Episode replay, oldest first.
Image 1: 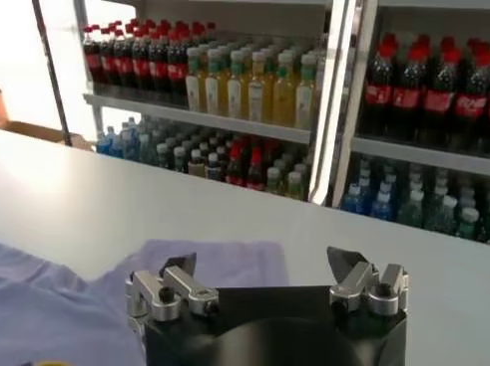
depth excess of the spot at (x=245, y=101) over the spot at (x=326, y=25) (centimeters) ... 26.6
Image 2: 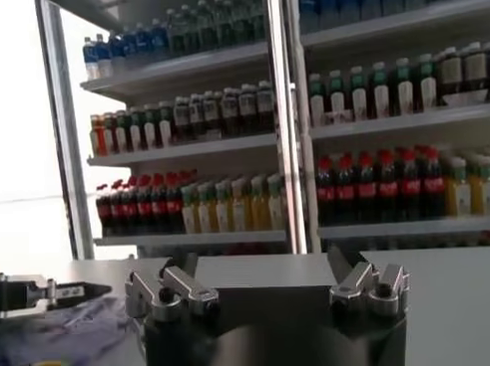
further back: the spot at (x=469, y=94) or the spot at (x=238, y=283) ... spot at (x=469, y=94)
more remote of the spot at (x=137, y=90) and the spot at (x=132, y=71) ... spot at (x=137, y=90)
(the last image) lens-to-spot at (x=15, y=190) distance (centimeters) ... 251.6
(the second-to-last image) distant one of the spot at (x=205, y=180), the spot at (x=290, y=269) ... spot at (x=205, y=180)
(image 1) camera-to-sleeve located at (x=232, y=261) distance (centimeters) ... 34.8
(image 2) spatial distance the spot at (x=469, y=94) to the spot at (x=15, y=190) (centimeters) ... 287.4
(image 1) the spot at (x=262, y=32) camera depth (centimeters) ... 123.5
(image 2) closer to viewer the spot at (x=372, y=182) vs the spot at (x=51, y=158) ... spot at (x=372, y=182)
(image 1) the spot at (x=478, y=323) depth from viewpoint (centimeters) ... 27.9
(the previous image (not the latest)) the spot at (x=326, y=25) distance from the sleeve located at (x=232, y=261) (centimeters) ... 60.6
